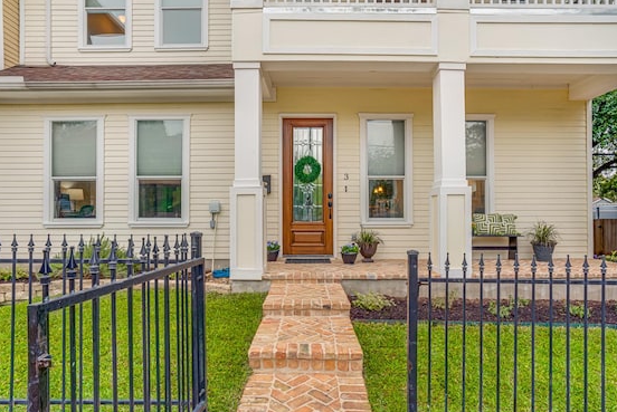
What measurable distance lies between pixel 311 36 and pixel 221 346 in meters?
4.33

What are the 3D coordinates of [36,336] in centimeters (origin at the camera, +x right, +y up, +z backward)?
(-87, -42, -130)

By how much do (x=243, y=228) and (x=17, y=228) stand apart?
4787 mm

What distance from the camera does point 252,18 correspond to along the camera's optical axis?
5.77m

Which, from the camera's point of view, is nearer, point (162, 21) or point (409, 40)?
point (409, 40)

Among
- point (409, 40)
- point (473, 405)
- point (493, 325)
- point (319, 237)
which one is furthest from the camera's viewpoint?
point (319, 237)

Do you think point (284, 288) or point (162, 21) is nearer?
point (284, 288)

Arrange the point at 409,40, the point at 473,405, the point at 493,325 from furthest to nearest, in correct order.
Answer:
the point at 409,40, the point at 493,325, the point at 473,405

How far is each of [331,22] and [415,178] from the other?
3167 mm

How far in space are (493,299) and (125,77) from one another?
6947 mm

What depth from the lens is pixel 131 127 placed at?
24.6 ft

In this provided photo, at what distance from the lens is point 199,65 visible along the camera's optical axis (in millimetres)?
7730

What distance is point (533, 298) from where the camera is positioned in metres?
2.49

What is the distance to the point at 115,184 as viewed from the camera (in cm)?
752

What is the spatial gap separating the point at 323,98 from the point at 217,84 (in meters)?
1.93

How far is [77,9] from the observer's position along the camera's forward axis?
786 cm

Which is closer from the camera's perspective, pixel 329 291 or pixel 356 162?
pixel 329 291

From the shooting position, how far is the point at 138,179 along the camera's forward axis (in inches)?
296

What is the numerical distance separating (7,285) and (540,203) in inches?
359

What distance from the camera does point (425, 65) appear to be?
5963mm

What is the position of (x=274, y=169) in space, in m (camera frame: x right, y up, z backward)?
(-0.63, 0.68, -7.51)

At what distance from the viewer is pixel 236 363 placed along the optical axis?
3.57 metres

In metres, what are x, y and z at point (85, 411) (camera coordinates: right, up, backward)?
(-1.60, -1.48, -2.89)
